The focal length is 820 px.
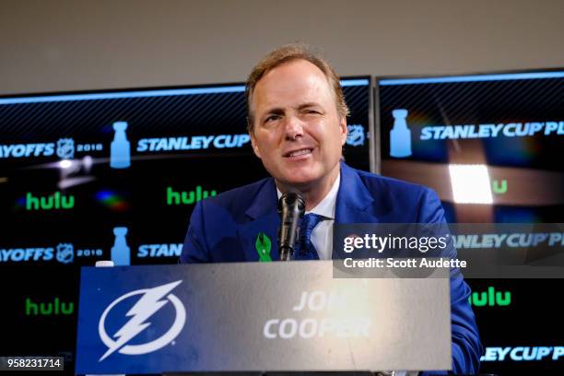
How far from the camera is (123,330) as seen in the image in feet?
4.39

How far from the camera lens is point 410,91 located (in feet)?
12.2

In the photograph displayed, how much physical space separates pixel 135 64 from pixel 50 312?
1.31 m

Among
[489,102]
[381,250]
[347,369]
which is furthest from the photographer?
[489,102]

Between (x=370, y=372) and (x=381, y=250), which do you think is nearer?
(x=370, y=372)

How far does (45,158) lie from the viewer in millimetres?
3904

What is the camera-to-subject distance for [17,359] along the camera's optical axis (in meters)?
2.16

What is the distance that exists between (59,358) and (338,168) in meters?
0.94

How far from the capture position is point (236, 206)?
2.40 meters

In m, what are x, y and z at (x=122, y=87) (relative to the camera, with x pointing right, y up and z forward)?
(-0.81, 0.51, 4.15)

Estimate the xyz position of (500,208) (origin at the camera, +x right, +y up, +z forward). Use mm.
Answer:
(961, -91, 3594)

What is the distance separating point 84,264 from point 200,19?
1.36 metres

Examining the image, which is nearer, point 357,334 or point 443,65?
point 357,334

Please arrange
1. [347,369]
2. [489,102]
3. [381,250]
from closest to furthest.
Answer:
[347,369]
[381,250]
[489,102]

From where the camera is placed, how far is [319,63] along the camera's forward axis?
2223mm

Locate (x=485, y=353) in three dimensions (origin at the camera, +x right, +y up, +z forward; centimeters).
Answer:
(88, -71, 354)

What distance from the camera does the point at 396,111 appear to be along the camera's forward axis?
3721mm

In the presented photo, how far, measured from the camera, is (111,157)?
386 cm

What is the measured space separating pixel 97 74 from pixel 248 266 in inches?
121

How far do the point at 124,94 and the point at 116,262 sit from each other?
796 mm

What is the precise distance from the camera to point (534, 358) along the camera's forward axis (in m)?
3.50

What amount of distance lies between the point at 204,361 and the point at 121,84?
120 inches
